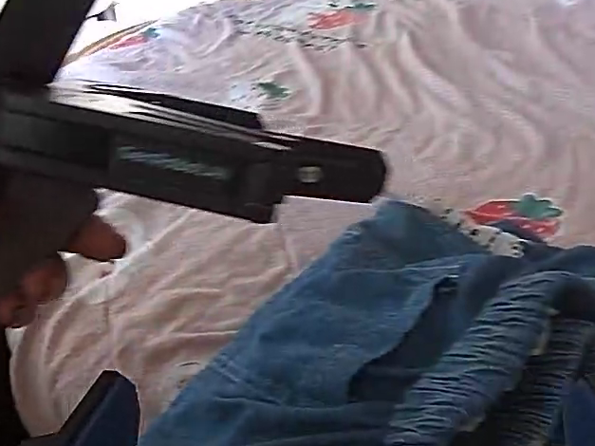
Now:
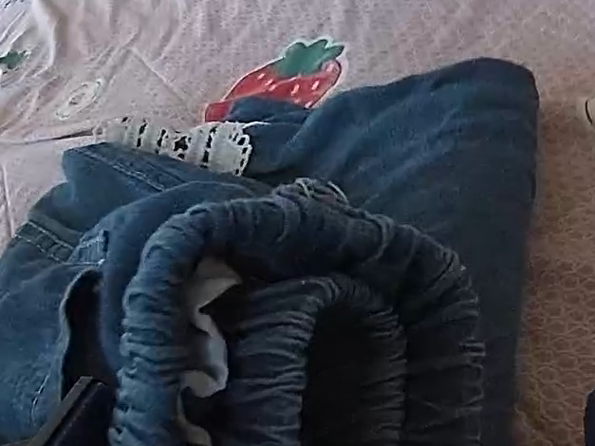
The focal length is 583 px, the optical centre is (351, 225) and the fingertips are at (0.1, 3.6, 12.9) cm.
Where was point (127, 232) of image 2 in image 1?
[480, 268]
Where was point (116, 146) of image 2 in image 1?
[430, 214]
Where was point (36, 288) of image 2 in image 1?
[388, 276]
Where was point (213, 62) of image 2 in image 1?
[465, 179]
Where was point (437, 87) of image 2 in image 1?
out of view
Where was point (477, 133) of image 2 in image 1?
out of view
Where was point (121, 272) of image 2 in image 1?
[476, 285]
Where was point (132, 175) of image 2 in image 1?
[448, 237]
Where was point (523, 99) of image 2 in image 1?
out of view
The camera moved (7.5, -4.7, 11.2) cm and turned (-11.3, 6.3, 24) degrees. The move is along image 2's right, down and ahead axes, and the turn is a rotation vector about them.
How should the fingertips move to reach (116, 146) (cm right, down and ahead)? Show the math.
Match in image 1: (430, 214)
Lens distortion: too large to triangulate
Depth by eye ≈ 18.7 cm
Right of the camera ≈ -8.1 cm
Down from the camera ≈ -2.7 cm
Offset = (right, down, depth) − fingertips = (-8.1, -2.7, 18.7) − (0.1, 3.6, 12.9) = (-8.2, -6.3, 5.8) cm
Between the fingers? no
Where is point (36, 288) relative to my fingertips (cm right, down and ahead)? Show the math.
Match in image 1: (388, 276)
Lens distortion: too large to triangulate
Depth by eye ≈ 14.7 cm
Right of the camera ≈ -8.9 cm
Down from the camera ≈ 1.8 cm
Offset = (right, down, depth) − fingertips = (-8.9, 1.8, 14.7) − (0.1, 3.6, 12.9) = (-9.0, -1.8, 1.8) cm
Between the fingers? no
